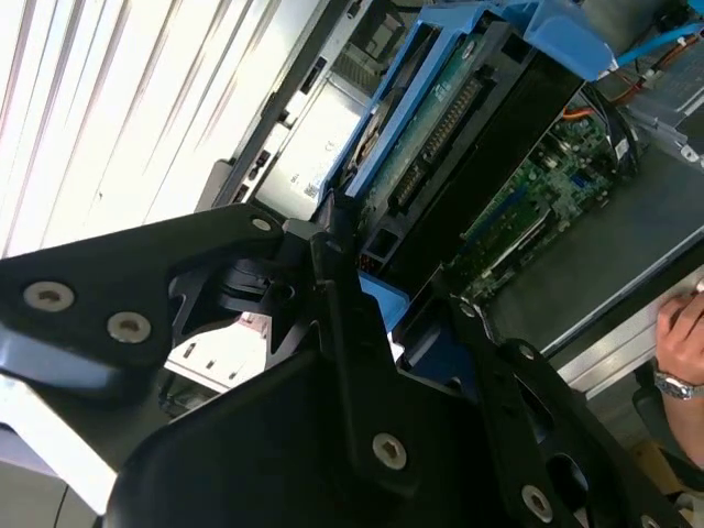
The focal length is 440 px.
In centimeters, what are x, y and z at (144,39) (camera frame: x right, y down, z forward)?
(-21.0, -22.6, 44.0)

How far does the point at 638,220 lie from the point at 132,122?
54.2 centimetres

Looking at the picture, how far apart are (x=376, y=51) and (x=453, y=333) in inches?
9.74

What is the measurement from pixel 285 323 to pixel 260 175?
0.245 m

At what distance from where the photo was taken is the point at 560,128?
1.480ft

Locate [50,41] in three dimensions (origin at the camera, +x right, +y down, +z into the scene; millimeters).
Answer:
(-309, -226, 444)

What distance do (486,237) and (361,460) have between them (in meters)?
0.470

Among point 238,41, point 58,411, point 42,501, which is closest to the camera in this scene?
point 58,411

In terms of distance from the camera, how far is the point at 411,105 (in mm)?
137

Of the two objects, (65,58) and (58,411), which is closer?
(58,411)

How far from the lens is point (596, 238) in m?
0.462

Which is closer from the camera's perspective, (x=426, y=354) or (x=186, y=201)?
(x=426, y=354)

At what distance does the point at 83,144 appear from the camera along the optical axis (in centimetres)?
50.2

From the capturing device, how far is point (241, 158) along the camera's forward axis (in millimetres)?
325

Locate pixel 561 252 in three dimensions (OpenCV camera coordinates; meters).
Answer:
(0.244, -0.010, 0.502)

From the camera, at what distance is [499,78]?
108 millimetres

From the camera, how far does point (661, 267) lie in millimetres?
366

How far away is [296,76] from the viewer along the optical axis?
0.295m

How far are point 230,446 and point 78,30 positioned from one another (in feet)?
1.723

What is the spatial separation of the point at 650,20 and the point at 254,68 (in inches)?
15.33

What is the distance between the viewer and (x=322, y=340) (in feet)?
0.290

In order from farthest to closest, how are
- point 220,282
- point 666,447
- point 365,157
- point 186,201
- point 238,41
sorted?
point 666,447, point 186,201, point 238,41, point 365,157, point 220,282

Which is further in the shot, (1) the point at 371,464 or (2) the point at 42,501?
(2) the point at 42,501
